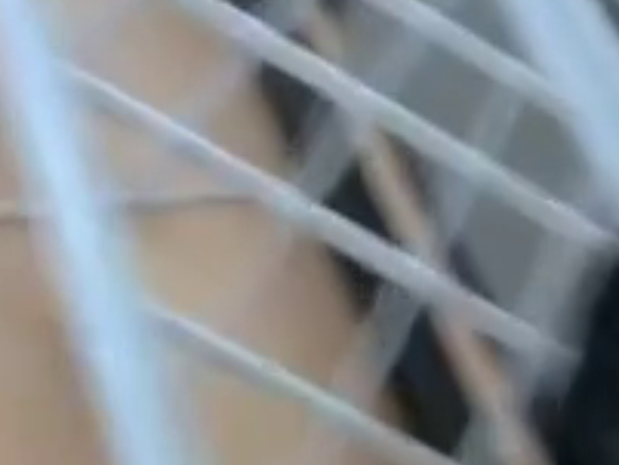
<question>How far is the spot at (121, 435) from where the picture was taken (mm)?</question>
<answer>152 millimeters</answer>
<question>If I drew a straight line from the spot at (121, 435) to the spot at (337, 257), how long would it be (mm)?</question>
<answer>227 millimeters</answer>
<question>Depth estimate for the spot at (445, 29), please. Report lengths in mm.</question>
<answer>234 millimeters</answer>
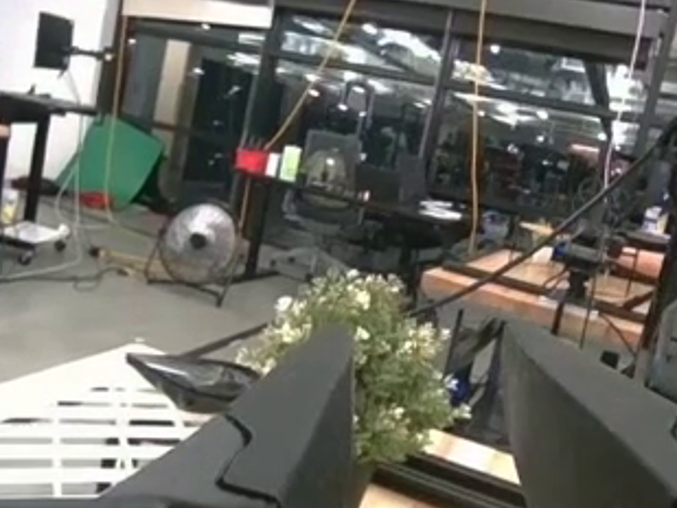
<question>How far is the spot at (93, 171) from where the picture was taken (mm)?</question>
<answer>5351 millimeters</answer>
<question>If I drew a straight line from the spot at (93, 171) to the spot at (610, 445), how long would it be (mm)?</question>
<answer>5631 millimeters</answer>
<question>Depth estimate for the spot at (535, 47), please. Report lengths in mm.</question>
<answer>4414 millimeters</answer>
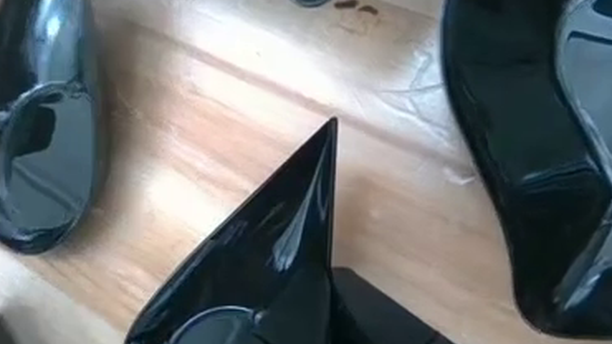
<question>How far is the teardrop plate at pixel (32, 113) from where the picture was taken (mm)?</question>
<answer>141 millimeters</answer>
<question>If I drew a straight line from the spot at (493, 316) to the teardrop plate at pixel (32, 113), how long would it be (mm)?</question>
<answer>126 millimeters</answer>
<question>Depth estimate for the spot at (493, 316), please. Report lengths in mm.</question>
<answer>114 millimeters</answer>
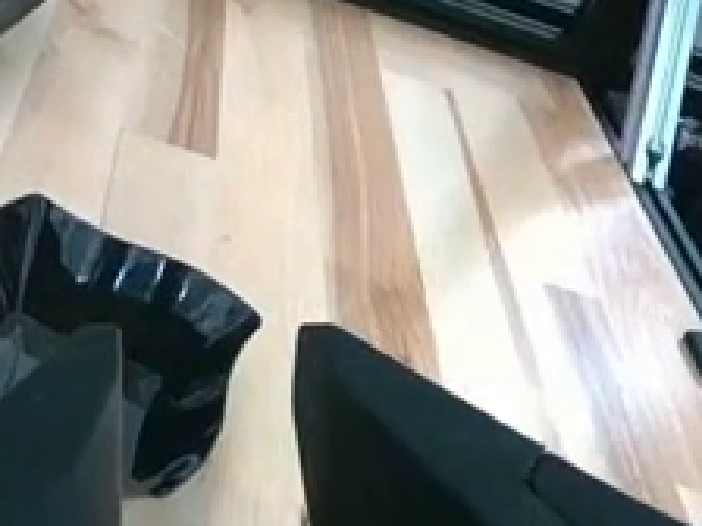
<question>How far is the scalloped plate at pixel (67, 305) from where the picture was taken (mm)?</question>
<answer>307 millimeters</answer>
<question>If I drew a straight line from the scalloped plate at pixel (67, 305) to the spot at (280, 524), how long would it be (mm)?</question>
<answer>91 millimeters</answer>
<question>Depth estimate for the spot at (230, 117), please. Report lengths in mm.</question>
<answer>452 millimeters</answer>
